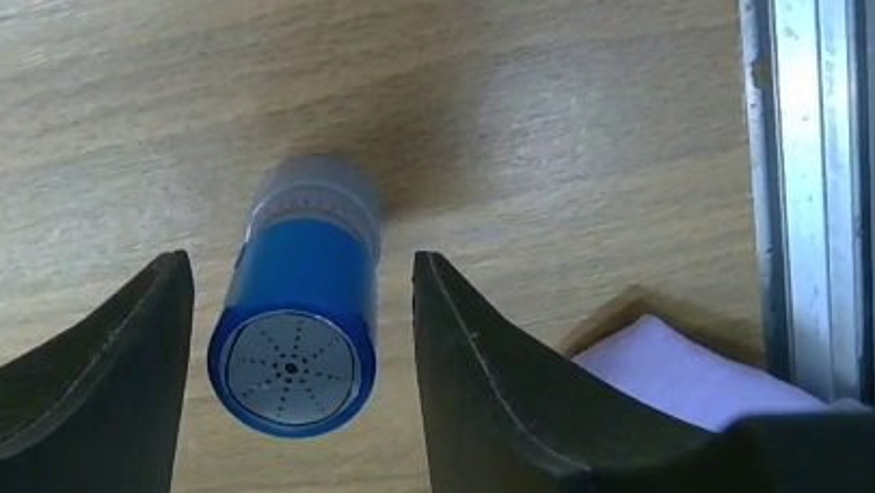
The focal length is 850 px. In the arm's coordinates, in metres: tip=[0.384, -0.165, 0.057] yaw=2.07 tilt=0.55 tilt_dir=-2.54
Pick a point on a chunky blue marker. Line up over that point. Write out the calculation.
Chunky blue marker: pixel (292, 351)
Spot straight below the gripper: (299, 272)
Offset right in the picture ≈ 0.001 m
Offset up in the picture ≈ -0.005 m
Picture right, in the arm's axes = (cos(yaw), sin(yaw)) = (cos(2.07), sin(2.07)) = (-0.479, 0.878)
Picture up, in the arm's axes = (-sin(yaw), cos(yaw)) = (-0.878, -0.479)
Move = offset right × picture right + offset up × picture up = 0.001 × (-0.479, 0.878) + (-0.005) × (-0.878, -0.479) = (0.004, 0.003) m
Goal = tip + move = (0.384, -0.165) + (0.004, 0.003) = (0.388, -0.162) m
Length of the move = √(0.004² + 0.003²) = 0.005 m
Lined up before moving (within 0.02 m)? 0.005 < 0.02, so yes
